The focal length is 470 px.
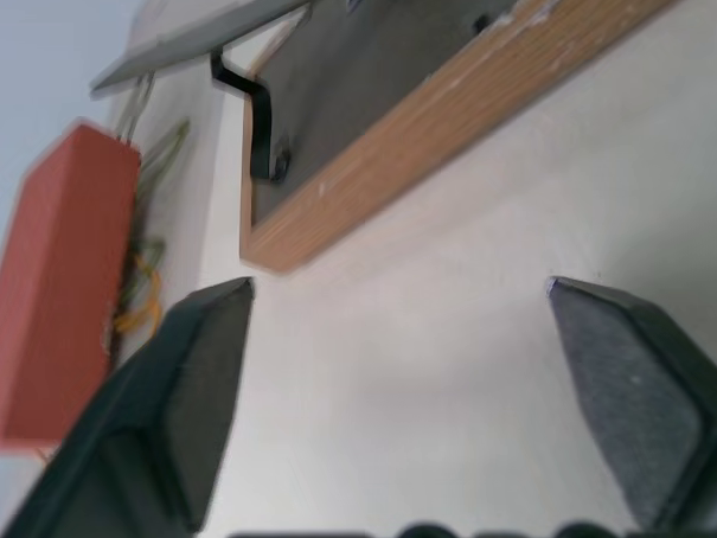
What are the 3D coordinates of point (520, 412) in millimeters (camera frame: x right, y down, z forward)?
(41, 36, 117)

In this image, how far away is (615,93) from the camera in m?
0.119

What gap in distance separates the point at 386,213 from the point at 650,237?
9.1cm

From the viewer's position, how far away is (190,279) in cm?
29.4

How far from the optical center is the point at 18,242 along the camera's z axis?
36.2 centimetres

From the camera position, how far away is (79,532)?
62 millimetres

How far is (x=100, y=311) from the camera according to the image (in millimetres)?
321

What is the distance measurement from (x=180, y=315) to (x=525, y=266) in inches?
3.55

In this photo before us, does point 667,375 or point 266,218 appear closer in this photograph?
point 667,375

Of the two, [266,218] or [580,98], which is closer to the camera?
[580,98]

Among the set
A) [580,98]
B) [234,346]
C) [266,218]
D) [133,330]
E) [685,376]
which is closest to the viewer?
[685,376]

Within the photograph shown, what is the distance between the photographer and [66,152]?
13.86 inches

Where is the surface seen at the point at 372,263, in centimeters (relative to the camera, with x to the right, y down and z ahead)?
(0.5, -0.2, 17.5)

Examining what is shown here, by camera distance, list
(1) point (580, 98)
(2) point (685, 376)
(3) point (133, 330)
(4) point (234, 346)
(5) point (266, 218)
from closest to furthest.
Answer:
(2) point (685, 376), (4) point (234, 346), (1) point (580, 98), (5) point (266, 218), (3) point (133, 330)

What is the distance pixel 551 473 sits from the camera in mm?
108

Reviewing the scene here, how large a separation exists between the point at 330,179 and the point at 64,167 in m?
0.278

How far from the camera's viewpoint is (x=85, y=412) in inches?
2.68

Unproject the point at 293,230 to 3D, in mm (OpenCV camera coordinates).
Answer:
(-26, -15, 188)

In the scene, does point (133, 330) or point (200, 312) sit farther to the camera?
point (133, 330)

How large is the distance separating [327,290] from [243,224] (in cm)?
5.2

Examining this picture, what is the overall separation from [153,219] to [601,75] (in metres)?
0.337

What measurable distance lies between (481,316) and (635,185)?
5.1cm

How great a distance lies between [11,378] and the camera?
0.276 metres
